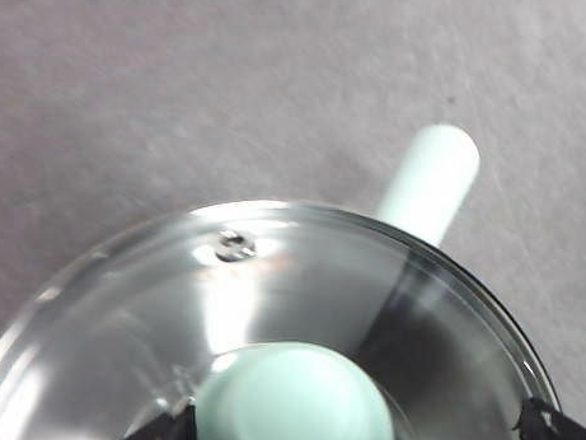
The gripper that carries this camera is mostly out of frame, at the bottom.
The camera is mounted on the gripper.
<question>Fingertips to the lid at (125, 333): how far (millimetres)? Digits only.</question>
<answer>78</answer>
